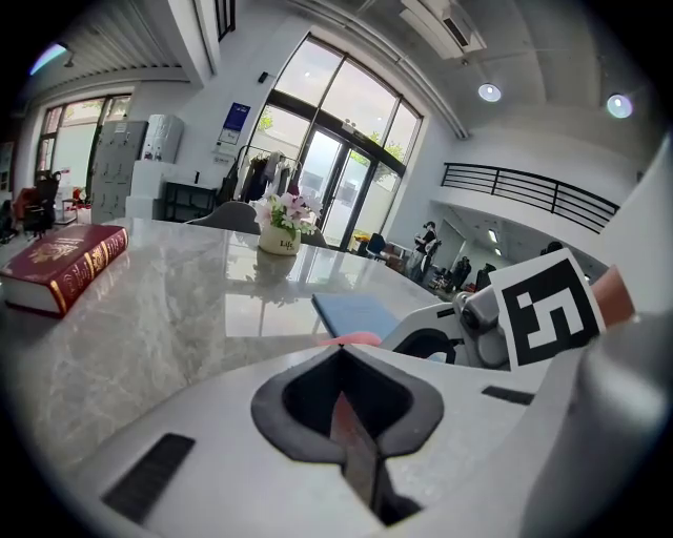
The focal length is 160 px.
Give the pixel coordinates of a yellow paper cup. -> not in this picture
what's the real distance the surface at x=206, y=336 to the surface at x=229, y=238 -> 38.5 centimeters
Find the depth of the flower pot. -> 42.9 centimeters
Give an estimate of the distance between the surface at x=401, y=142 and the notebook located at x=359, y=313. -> 470.2 centimeters
